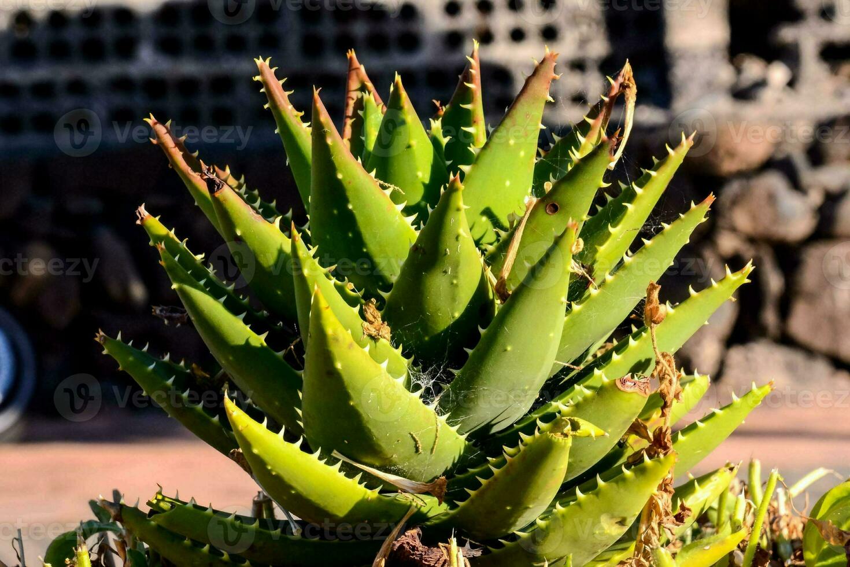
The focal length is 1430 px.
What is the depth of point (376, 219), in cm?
84.7
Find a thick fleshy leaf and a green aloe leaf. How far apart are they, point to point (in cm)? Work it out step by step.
Thick fleshy leaf: pixel (641, 344), depth: about 85.0 cm
Green aloe leaf: pixel (314, 481), depth: about 80.4 cm
Gap in the image plane: about 20.5 cm
Depth gap = 85.0 - 80.4 = 4.6 cm
Distance = sqrt(gap in the image plane^2 + depth gap^2) = sqrt(20.5^2 + 4.6^2) = 21.0 cm
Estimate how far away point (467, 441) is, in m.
0.843
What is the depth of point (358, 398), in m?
0.804
